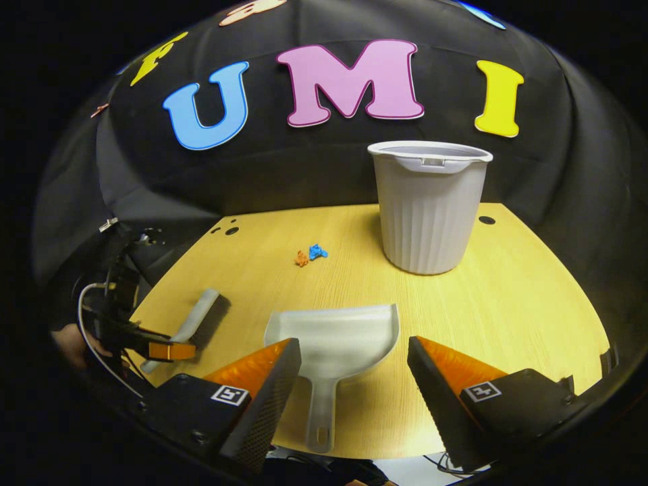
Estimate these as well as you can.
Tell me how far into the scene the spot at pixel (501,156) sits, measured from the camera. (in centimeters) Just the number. 43.8
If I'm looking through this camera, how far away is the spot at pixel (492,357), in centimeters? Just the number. 19.2
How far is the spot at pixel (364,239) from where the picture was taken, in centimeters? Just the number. 52.4
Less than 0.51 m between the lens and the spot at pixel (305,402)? Yes.
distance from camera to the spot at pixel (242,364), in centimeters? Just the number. 10.2
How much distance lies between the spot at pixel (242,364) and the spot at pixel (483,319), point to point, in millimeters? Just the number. 344
